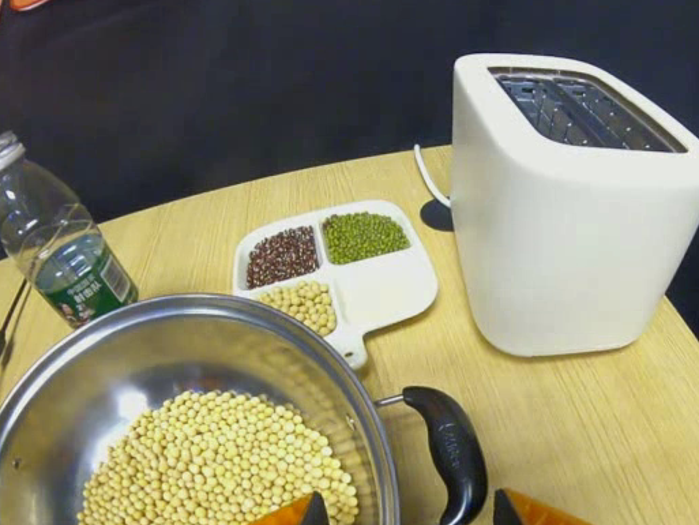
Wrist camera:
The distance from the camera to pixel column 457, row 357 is 23.8 cm.
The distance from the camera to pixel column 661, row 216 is 14.8 cm.
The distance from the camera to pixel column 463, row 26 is 41.4 cm.
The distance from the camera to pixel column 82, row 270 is 21.3 cm.
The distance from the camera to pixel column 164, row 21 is 36.9 cm.
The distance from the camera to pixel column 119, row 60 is 38.7 cm.
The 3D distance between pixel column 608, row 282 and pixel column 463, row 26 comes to 39.4 cm.
